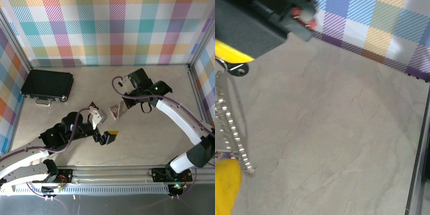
Query: How far does the metal rail seen at [421, 140] sit from the gripper fingertips? Tell me briefly.
Result: It's 41.3 cm.
